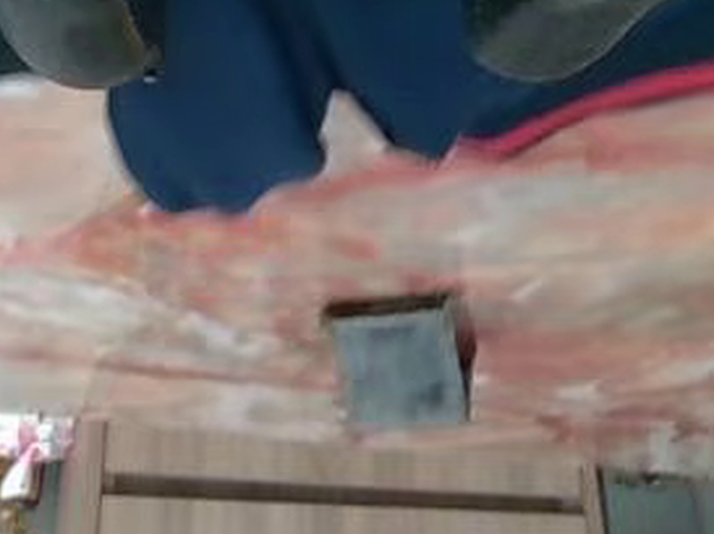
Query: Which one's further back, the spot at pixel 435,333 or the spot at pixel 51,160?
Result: the spot at pixel 435,333
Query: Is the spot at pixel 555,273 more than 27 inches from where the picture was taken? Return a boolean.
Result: false
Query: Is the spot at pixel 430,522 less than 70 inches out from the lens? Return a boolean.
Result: true
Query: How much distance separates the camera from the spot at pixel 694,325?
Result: around 19.0 inches
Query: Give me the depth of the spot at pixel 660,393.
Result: around 23.8 inches
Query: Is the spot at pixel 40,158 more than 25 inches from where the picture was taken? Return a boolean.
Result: false
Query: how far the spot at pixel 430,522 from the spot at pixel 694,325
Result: around 29.2 inches
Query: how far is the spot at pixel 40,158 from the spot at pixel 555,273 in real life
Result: around 8.1 inches
